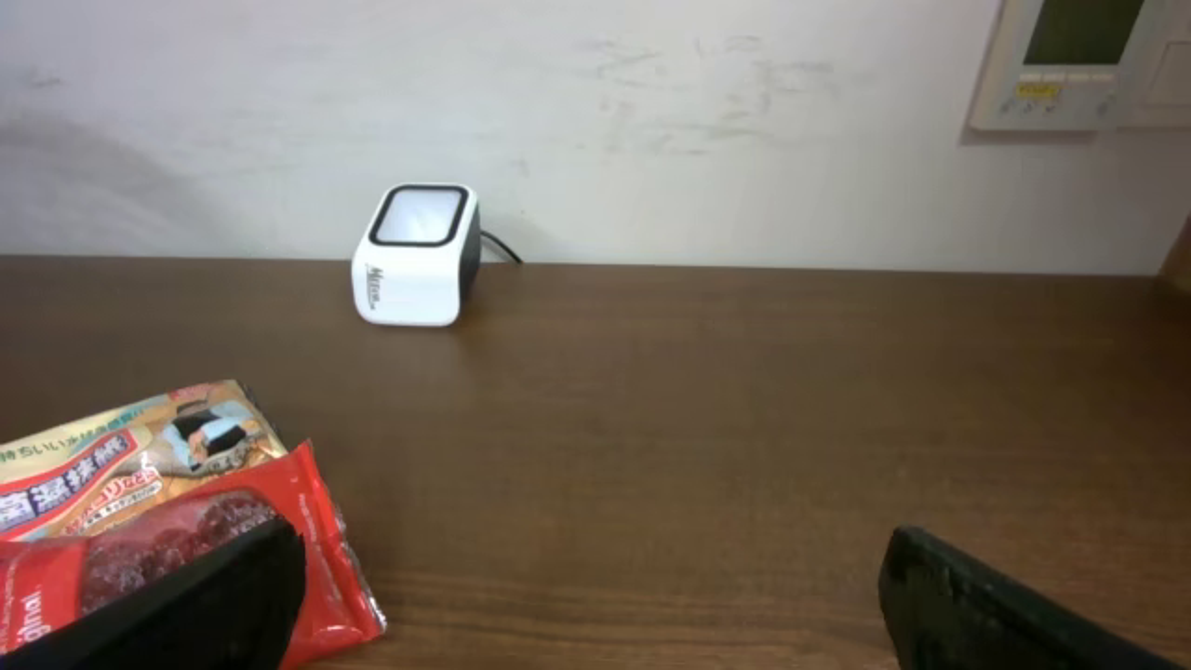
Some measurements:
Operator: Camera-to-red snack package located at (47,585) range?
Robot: ~23.0 centimeters
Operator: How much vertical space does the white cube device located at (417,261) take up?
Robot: ~8.7 centimeters
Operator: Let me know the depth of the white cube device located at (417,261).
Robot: ~48.7 centimeters
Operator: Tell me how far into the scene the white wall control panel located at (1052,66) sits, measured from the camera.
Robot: ~53.7 centimeters
